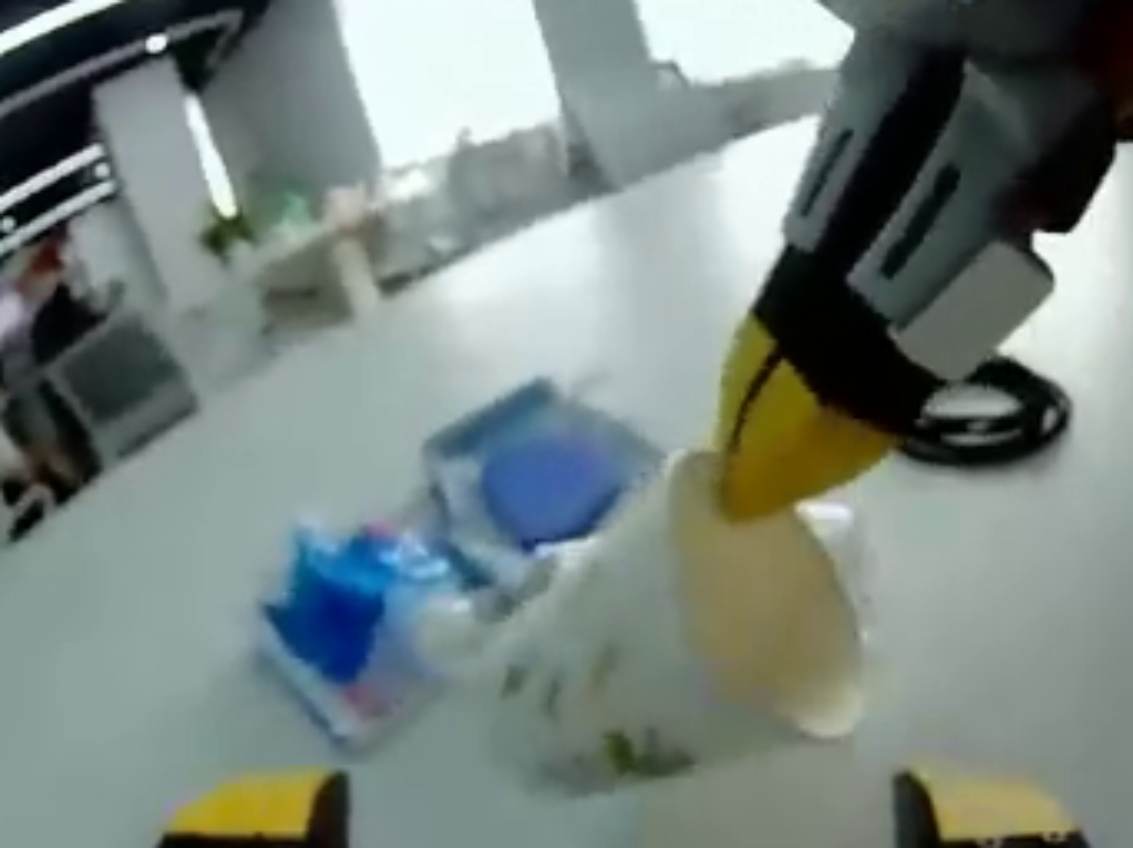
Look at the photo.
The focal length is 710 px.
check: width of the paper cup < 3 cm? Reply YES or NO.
NO
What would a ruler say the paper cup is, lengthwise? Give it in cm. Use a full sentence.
At full length, the paper cup measures close to 9 cm.
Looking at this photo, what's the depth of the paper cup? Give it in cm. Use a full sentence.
Along the camera's viewing axis, the paper cup is 13 cm out.
